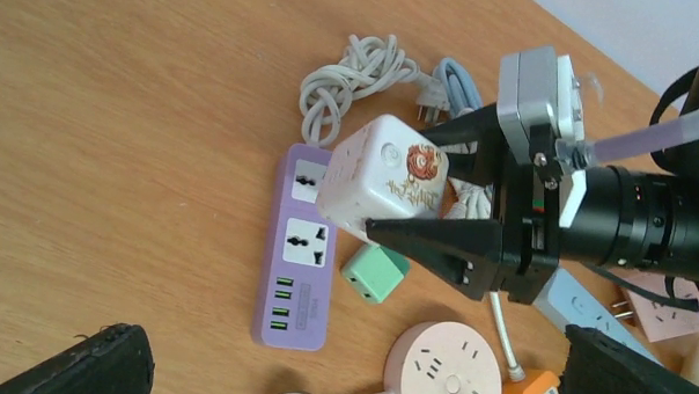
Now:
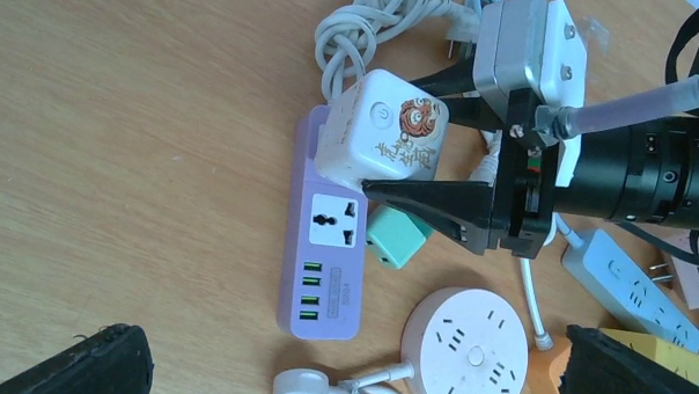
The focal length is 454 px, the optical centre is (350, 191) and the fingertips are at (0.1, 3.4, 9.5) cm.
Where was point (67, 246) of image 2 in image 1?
[84, 280]
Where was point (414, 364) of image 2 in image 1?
[396, 392]
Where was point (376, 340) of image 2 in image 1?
[360, 371]
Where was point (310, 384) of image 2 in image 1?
out of view
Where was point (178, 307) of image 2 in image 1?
[180, 337]
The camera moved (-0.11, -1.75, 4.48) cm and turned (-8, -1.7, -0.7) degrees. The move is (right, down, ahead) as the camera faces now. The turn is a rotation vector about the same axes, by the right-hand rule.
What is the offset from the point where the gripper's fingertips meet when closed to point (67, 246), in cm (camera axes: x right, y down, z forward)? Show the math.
In image 1: (84, 280)
Lens distortion: small
Without the rotation = (84, 280) rotated by (8, 1.7, 0.7) degrees = (105, 212)
Shift in x = 105 - 67 = 38 px
Pixels from centre = 105 - 350 = -245 px
Depth = (focal length * move right - pixels from centre * move ahead) / shift = (454 * (-0.11) - (-245) * 4.48) / 38 = (-49.94 - (-1097.6)) / 38 = 1047.66 / 38 = 27.6 cm
Right of the camera ~ -17.4 cm
Down from the camera ~ 3.4 cm
Offset = (right, down, depth) - fingertips = (-17.4, 3.4, 27.6) - (0.1, 3.4, 9.5) = (-17.5, 0.0, 18.1) cm
Would the fingertips close on that exact spot? no
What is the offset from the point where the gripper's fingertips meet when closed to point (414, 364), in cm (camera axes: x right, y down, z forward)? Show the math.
In image 1: (396, 392)
Lens distortion: small
Without the rotation = (396, 392) rotated by (8, 1.7, 0.7) degrees = (405, 321)
Shift in y = 321 - 364 = -43 px
Pixels from centre = 321 - 191 = 130 px
Depth = (focal length * move down - pixels from centre * move ahead) / shift = (454 * (-1.75) - 130 * 4.48) / (-43) = (-794.5 - 582.4) / (-43) = -1376.9 / (-43) = 32.0 cm
Right of the camera = (x - centre x) * depth / focal length = (414 - 350) * 32.0 / 454 = 4.5 cm
Down from the camera = (y - centre y) * depth / focal length = (364 - 191) * 32.0 / 454 = 12.2 cm
Offset = (right, down, depth) - fingertips = (4.5, 12.2, 32.0) - (0.1, 3.4, 9.5) = (4.4, 8.8, 22.5) cm
Would the fingertips close on that exact spot? no
